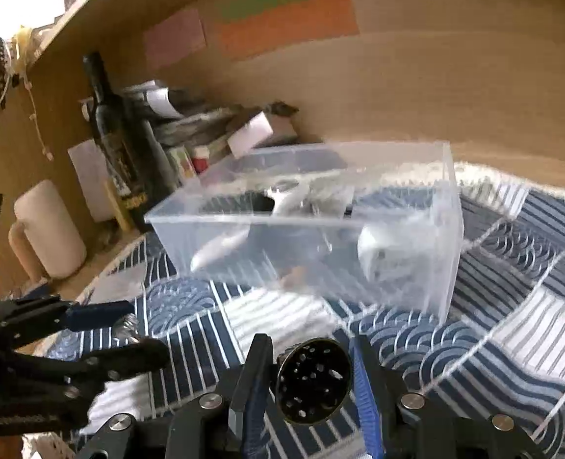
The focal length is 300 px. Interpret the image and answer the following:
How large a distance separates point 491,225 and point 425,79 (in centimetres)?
20.4

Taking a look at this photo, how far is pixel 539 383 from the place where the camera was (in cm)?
10.9

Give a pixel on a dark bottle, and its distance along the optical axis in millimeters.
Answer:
[113,127], 353 millimeters

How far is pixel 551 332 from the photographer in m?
0.134

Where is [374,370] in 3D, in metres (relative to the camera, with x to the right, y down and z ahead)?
(0.029, 0.044, 0.085)

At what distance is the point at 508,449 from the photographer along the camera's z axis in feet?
0.141

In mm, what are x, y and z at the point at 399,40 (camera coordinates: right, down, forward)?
(139, -245, 309)

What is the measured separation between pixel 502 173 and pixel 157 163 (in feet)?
1.535

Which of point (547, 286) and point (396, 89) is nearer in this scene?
point (547, 286)

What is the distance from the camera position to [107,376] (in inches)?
4.80

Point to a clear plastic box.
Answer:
(316,220)

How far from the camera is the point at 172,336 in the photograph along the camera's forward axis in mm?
230

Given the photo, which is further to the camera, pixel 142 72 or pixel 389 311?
pixel 142 72

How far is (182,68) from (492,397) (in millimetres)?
590

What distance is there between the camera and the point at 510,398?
11.4cm

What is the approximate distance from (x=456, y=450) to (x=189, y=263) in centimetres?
26.1

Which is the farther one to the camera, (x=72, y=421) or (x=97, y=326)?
(x=97, y=326)

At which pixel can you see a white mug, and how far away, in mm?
(48,235), 367 mm

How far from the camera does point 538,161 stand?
0.957 ft

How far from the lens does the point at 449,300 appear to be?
0.559 ft
